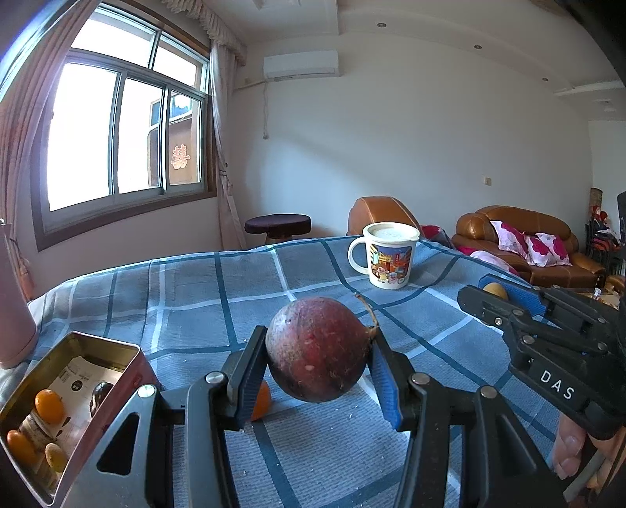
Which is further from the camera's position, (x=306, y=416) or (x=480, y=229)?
(x=480, y=229)

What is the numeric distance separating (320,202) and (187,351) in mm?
2389

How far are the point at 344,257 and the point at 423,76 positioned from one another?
2749 millimetres

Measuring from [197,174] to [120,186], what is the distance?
1027mm

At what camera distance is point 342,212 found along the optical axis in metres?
2.49

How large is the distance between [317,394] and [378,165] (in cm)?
253.5

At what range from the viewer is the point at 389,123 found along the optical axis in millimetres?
2083

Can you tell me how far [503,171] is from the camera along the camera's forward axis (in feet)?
6.67

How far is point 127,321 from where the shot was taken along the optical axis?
0.924 feet

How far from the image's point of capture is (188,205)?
5.870 feet

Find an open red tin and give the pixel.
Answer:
[117,374]

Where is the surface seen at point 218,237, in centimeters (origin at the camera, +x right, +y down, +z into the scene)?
(-99.9, -32.6, 232.3)

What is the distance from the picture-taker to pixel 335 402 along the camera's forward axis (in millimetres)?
189

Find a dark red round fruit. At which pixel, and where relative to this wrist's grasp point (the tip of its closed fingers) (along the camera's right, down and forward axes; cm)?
[317, 348], offset (0.1, -0.4, -4.0)

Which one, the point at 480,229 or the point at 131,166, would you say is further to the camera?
the point at 480,229

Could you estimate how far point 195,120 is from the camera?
5.953ft

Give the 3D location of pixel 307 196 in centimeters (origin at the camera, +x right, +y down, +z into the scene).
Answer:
(-8.4, -77.0, 247.2)

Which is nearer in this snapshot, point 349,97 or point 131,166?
point 131,166

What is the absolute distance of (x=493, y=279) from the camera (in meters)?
0.14
